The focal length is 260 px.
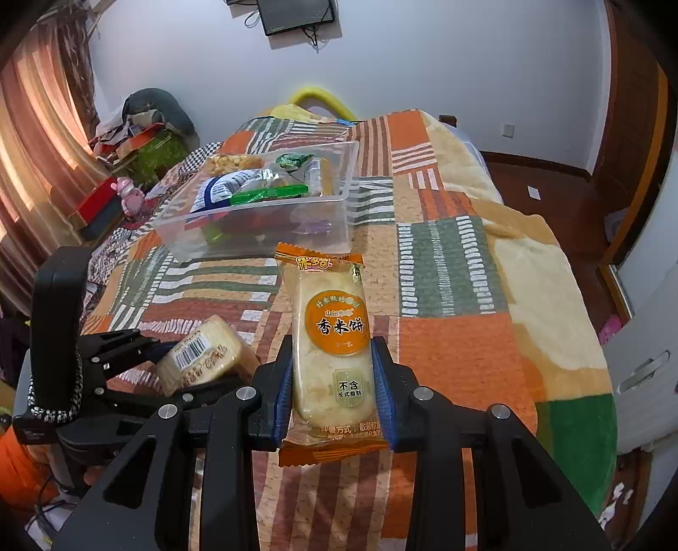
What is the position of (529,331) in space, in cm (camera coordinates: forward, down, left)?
(17.3, 4.2, -16.8)

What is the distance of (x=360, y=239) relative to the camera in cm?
28.9

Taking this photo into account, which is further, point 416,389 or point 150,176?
point 150,176

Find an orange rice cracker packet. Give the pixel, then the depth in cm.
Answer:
(330, 339), 10.4 cm

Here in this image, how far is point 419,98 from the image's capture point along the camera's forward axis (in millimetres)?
1219

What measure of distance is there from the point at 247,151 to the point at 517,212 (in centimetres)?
70.5

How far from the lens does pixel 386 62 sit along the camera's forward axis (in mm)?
1070

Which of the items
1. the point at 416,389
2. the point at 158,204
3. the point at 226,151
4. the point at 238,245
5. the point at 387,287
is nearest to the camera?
the point at 416,389

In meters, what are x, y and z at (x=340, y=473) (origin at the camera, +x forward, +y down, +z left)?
(0.134, 0.121, -0.006)

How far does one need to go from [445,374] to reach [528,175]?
72.31 inches

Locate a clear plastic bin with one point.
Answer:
(271, 220)

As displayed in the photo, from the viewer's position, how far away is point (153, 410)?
0.113 metres

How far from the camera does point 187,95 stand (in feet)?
4.104

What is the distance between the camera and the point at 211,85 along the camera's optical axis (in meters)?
1.216

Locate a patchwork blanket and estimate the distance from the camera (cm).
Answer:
(457, 271), 23.3 cm

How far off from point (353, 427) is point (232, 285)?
22.5cm

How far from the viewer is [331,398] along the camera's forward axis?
9.1cm

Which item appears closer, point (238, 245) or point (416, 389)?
point (416, 389)

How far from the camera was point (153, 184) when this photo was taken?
134.6 centimetres

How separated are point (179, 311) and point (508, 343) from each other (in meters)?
0.329
